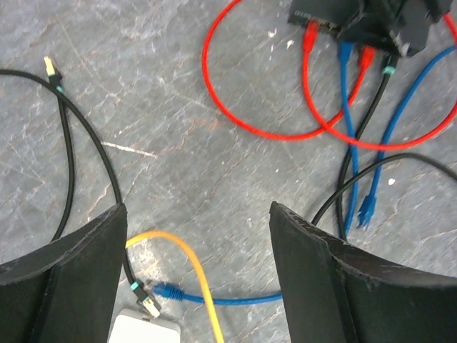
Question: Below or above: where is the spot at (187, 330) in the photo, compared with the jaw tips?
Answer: below

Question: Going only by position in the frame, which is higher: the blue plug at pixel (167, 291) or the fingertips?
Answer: the fingertips

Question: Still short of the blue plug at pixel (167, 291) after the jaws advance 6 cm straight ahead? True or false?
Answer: false

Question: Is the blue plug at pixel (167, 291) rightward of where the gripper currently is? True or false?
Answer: false

